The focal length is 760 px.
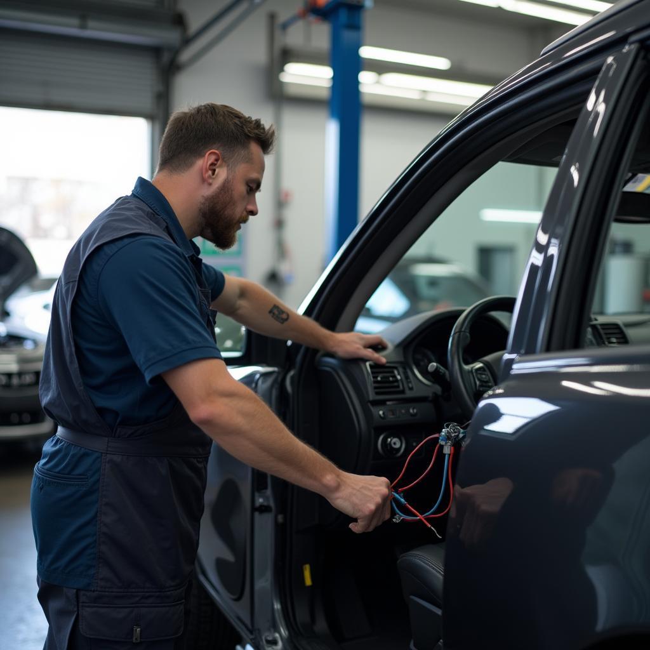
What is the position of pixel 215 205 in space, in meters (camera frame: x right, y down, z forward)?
(-0.25, -0.28, 1.76)

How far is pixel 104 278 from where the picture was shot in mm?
1508

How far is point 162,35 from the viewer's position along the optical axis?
374 inches

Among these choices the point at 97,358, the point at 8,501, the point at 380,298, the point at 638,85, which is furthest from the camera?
the point at 380,298

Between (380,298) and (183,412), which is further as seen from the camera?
(380,298)

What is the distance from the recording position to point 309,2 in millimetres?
6824

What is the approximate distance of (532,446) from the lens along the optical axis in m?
1.11

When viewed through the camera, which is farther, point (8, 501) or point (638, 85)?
point (8, 501)

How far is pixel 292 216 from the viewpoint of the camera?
11594 millimetres

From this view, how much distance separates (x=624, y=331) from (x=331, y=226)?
486cm

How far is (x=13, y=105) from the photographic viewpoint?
968cm

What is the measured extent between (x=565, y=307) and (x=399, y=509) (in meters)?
1.03

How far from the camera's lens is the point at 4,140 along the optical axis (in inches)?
398

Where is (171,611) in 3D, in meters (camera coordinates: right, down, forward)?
(-0.33, 0.61, 1.63)

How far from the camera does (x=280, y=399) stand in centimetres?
207

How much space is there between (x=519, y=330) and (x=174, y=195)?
2.92 ft

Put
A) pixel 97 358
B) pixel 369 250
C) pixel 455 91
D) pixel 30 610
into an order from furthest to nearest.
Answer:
pixel 455 91
pixel 30 610
pixel 369 250
pixel 97 358

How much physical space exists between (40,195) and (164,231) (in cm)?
984

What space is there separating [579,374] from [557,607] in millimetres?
327

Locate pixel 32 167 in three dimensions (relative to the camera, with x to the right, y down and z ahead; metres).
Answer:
(-4.05, -2.18, 10.51)

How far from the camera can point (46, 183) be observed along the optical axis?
10.7 meters

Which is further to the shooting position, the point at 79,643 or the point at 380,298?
the point at 380,298

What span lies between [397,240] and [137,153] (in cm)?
954
